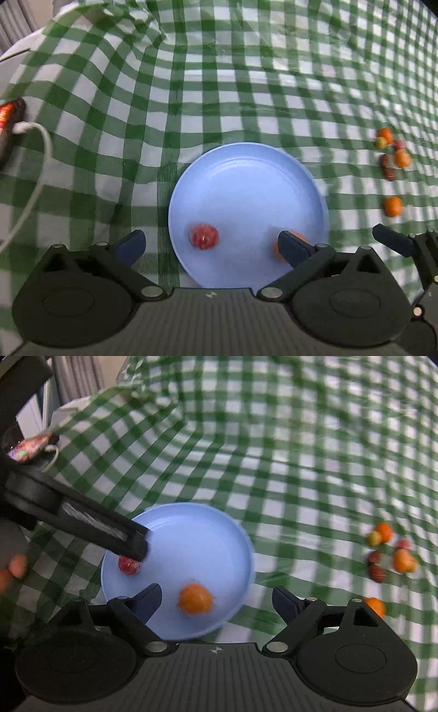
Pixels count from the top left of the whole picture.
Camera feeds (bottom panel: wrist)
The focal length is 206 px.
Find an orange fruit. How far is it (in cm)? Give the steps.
Pixel: (196, 598)
Opposite edges: (183, 588), (208, 613)
Size in pixels = sqrt((208 - 183)^2 + (613 - 588)^2) = 35 px
Real size: about 4.0 cm
Depth = focal length * real size / size in pixels = 206 * 4.0 / 35 = 23.5 cm
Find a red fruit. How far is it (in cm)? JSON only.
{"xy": [128, 565], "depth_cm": 24.5}
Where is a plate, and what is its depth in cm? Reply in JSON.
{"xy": [197, 534], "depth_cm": 29.4}
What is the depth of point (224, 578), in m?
0.253
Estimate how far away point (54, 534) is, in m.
0.224
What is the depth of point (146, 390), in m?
0.345
